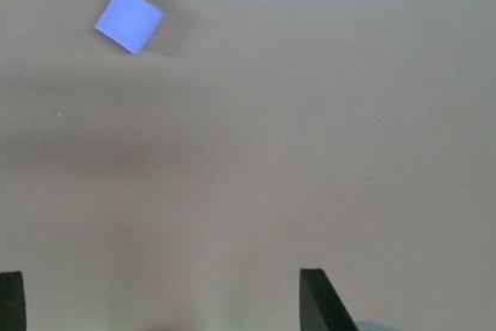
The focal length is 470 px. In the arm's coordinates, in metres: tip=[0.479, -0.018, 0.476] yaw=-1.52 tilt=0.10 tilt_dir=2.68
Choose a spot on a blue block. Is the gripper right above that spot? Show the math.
Blue block: pixel (130, 21)
Going straight down, the gripper lands at: (199, 80)
Offset right in the image ≈ -0.080 m
Offset up in the image ≈ 0.081 m
Image right, in the arm's axes = (cos(yaw), sin(yaw)) = (cos(-1.52), sin(-1.52)) = (0.051, -0.999)
Image up, in the arm's axes = (-sin(yaw), cos(yaw)) = (0.999, 0.051)
Move = offset right × image right + offset up × image up = -0.080 × (0.051, -0.999) + 0.081 × (0.999, 0.051) = (0.077, 0.084) m
Target = tip + move = (0.479, -0.018) + (0.077, 0.084) = (0.556, 0.066) m
Distance to move = √(0.077² + 0.084²) = 0.114 m
Lined up (within 0.02 m)? 0.114 ≥ 0.02, so no
